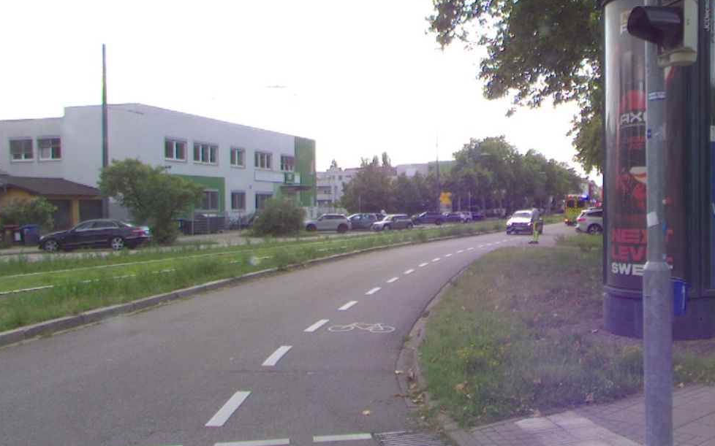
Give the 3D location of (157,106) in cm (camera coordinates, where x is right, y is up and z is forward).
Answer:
(-1464, 847, 5714)

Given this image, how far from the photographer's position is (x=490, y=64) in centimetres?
2118

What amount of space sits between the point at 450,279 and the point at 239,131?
177 feet

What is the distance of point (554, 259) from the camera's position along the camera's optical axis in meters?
18.0

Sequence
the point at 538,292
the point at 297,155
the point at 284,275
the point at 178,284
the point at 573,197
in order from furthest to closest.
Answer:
the point at 297,155 → the point at 573,197 → the point at 284,275 → the point at 178,284 → the point at 538,292

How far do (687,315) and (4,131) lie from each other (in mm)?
63316

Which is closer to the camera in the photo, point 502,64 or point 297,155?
point 502,64

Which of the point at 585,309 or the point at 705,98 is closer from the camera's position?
the point at 705,98

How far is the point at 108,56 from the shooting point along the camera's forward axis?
147 ft

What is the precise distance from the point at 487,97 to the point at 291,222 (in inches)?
1161

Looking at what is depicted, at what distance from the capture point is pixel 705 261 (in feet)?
25.5

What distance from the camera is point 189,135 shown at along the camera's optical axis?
60.8 m

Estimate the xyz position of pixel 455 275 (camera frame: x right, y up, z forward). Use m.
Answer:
(2.32, -1.18, 16.61)

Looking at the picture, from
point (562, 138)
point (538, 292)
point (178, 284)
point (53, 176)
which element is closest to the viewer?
point (538, 292)

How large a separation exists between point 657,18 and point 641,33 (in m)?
0.19

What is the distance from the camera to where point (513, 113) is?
24.2 metres

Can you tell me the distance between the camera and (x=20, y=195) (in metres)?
42.5

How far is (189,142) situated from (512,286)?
5110 centimetres

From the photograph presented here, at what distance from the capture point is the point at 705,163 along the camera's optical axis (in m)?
7.75

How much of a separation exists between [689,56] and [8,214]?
43.4m

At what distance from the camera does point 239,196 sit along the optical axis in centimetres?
6781

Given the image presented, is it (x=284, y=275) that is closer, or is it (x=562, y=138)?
(x=284, y=275)

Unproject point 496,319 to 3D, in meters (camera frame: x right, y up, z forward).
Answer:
(1.79, -1.19, 9.07)
